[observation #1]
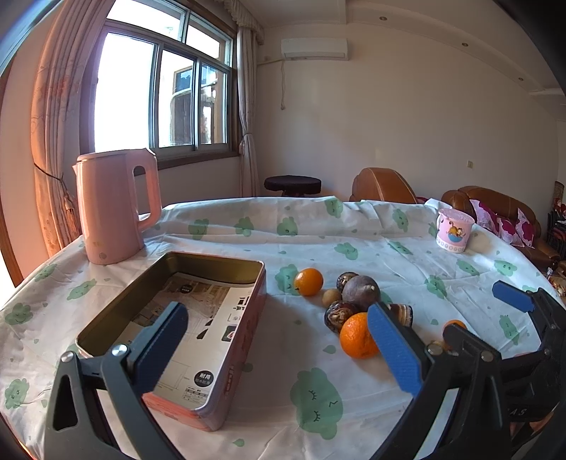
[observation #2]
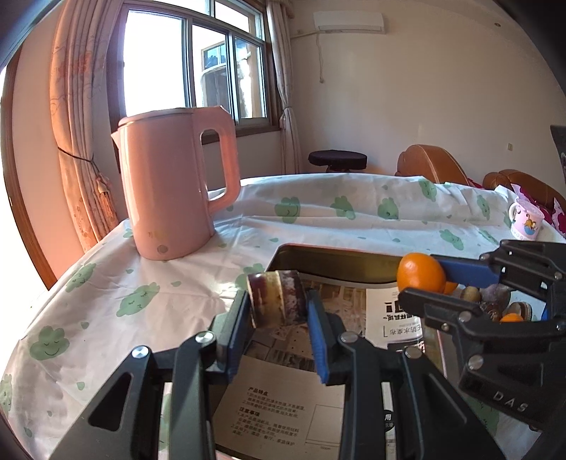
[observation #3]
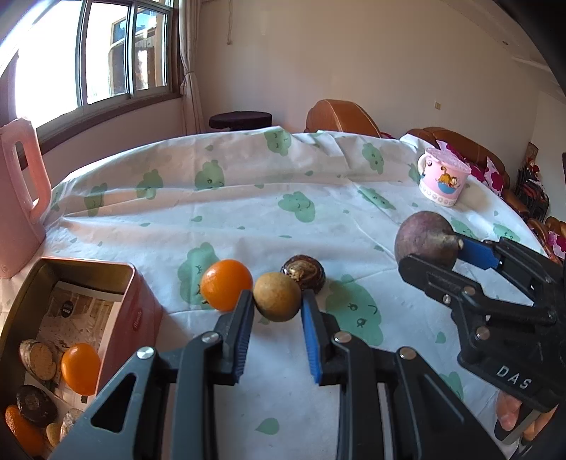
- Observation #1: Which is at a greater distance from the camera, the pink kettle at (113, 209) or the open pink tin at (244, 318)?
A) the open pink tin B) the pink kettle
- B)
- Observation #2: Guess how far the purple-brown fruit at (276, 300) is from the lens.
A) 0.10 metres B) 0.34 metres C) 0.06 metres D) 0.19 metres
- A)
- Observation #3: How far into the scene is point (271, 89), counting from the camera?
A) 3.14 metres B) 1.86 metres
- B)
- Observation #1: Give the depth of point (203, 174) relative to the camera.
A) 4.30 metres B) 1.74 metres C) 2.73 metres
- B)
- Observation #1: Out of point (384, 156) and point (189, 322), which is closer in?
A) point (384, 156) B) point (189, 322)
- B)
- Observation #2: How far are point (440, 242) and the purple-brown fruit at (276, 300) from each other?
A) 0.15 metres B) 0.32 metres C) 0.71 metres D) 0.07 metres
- B)
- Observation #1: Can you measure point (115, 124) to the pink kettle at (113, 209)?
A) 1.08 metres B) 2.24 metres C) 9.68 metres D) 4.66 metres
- A)
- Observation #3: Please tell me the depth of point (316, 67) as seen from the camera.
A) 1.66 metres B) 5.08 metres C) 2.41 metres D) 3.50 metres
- A)
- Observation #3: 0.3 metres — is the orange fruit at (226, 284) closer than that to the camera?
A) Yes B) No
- A)
